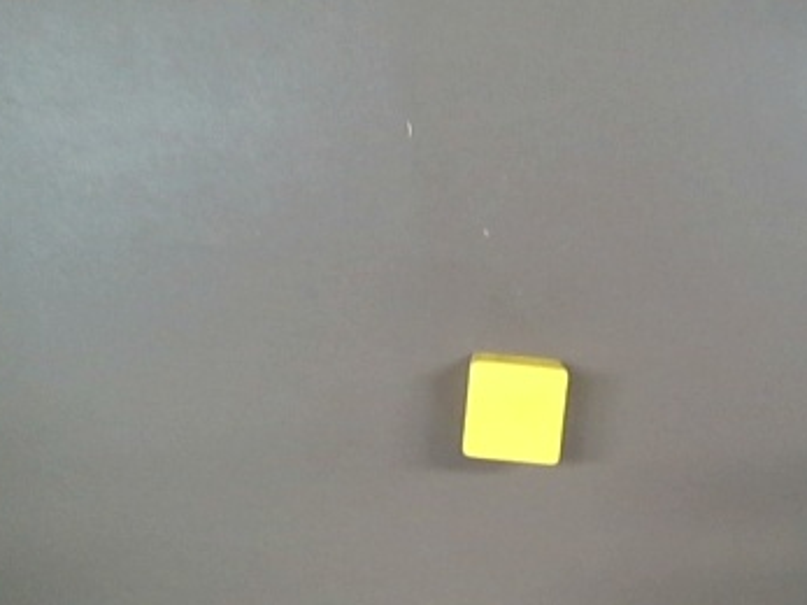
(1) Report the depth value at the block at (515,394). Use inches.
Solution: 17.9
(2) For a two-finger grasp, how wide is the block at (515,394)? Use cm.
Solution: 4.9
